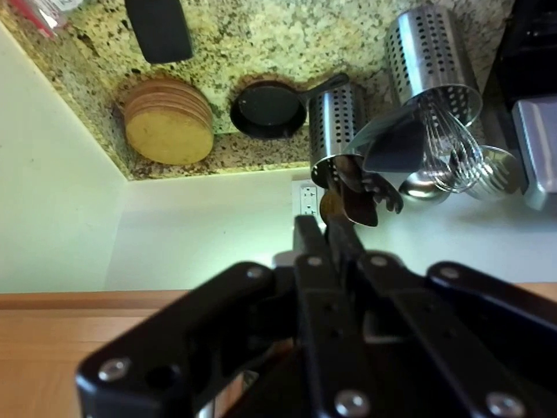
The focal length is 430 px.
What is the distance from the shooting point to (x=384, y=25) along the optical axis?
73.4 cm

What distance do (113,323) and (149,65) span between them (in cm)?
54.2

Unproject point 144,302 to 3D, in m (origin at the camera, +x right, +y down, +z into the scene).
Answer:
(-0.152, 0.106, 0.470)

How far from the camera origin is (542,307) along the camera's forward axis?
0.363 ft

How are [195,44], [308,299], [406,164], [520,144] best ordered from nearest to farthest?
[308,299] < [406,164] < [520,144] < [195,44]

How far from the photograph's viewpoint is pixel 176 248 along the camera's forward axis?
34.21 inches

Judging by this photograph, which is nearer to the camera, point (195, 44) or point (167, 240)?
point (195, 44)

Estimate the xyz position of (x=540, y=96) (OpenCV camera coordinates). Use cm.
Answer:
(42.1, -18.1, 71.9)

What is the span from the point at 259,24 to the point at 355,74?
0.211m

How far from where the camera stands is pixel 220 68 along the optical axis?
812mm

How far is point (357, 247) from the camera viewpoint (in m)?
0.144

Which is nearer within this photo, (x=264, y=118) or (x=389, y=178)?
(x=389, y=178)

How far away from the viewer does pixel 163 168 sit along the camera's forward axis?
955 mm

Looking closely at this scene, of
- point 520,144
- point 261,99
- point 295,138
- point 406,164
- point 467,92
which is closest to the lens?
point 406,164

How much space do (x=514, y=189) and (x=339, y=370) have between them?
681 millimetres

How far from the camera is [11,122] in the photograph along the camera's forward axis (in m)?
0.623

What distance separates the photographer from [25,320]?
1.536 feet

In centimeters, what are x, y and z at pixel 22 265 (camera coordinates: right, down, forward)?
(-39.5, 8.8, 63.1)

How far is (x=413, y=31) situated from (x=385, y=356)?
2.275 feet

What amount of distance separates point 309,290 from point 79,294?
471 millimetres

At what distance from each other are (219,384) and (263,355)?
0.020m

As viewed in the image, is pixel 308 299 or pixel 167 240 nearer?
pixel 308 299

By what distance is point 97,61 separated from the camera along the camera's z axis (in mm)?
797
